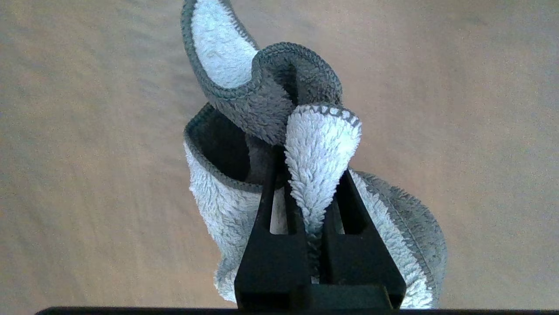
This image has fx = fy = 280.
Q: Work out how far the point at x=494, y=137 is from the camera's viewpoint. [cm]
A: About 23.2 cm from the camera.
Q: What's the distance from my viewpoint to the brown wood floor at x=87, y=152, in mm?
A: It's about 193 mm away.
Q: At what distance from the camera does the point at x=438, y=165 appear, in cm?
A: That's 23.0 cm.
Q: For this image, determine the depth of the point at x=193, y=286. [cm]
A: The camera is 22.0 cm from the point at x=193, y=286.
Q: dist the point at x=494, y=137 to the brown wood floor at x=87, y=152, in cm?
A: I get 31.1 cm.
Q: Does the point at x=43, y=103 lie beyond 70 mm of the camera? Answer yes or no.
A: Yes
